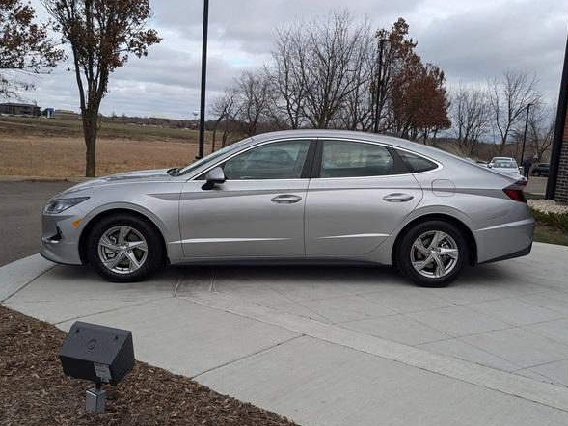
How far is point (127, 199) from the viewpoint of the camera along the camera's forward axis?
532cm

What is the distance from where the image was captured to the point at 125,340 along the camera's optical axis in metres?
2.71

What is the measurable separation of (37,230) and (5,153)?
38.9 m

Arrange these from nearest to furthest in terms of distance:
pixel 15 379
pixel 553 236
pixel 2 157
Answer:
pixel 15 379
pixel 553 236
pixel 2 157

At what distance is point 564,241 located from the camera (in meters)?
8.48

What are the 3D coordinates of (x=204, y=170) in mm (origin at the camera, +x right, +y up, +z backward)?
(-805, 437, -5481)

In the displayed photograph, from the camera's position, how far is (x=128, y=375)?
330 centimetres

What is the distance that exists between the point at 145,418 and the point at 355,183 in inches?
131

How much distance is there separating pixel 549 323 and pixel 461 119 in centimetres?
6318

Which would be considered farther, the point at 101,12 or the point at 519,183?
the point at 101,12

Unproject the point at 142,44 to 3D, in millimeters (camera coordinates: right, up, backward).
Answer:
(-4883, 5798, -18564)

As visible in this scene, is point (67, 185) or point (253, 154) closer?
point (253, 154)

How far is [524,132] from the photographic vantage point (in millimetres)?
64262

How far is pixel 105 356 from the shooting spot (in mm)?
2626

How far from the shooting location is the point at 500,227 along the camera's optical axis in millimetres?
5494

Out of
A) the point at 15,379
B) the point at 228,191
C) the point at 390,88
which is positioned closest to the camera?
the point at 15,379

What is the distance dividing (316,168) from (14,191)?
37.8 feet

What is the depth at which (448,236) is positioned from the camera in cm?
548

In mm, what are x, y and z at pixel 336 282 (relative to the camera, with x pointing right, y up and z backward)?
(546, -733, -5633)

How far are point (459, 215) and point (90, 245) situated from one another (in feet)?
12.2

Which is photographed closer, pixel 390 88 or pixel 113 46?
pixel 113 46

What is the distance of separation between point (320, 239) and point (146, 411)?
2865 millimetres

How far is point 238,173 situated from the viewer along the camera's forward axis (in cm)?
548
